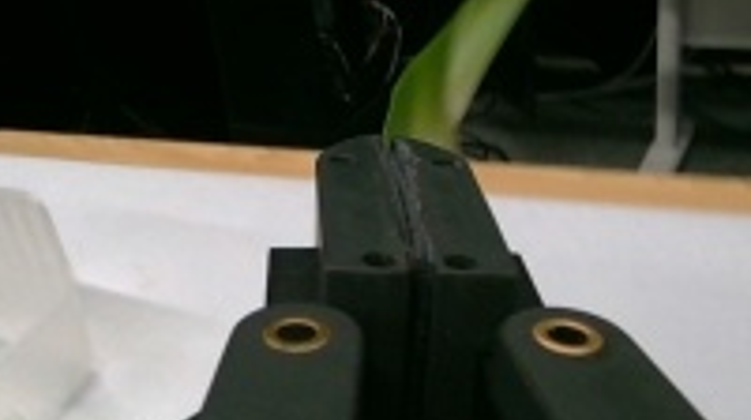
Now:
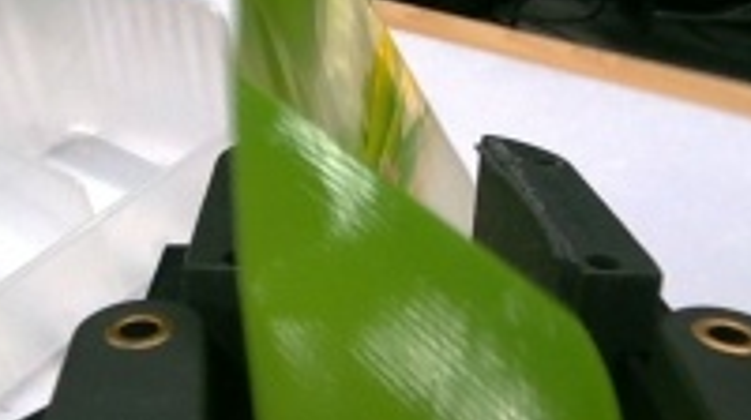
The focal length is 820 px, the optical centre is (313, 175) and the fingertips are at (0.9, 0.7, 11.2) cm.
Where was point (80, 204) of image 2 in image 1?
out of view
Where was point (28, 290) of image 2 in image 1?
out of view
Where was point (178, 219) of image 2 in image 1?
[32, 385]
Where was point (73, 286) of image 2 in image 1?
out of view
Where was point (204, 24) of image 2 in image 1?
[29, 213]
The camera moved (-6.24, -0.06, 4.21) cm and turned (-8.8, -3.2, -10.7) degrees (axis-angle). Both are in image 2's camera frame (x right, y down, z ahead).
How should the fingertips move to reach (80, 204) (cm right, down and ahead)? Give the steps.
Same point in image 1: out of view, so can't triangulate
Depth by eye ≈ 30.6 cm
Right of the camera = (x − centre x) × depth / focal length = (80 − 313) × 30.6 / 820 = -8.7 cm
Down from the camera = (y − centre y) × depth / focal length = (204 − 175) × 30.6 / 820 = 1.1 cm
Offset = (right, down, depth) − fingertips = (-8.7, 1.1, 30.6) − (0.9, 0.7, 11.2) = (-9.6, 0.4, 19.4) cm
Between the fingers? no
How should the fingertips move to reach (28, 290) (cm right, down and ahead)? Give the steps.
Same point in image 1: out of view, so can't triangulate
Depth by eye ≈ 27.9 cm
Right of the camera = (x − centre x) × depth / focal length = (28 − 313) × 27.9 / 820 = -9.7 cm
Down from the camera = (y − centre y) × depth / focal length = (290 − 175) × 27.9 / 820 = 3.9 cm
Offset = (right, down, depth) − fingertips = (-9.7, 3.9, 27.9) − (0.9, 0.7, 11.2) = (-10.6, 3.2, 16.7) cm
Between the fingers? no
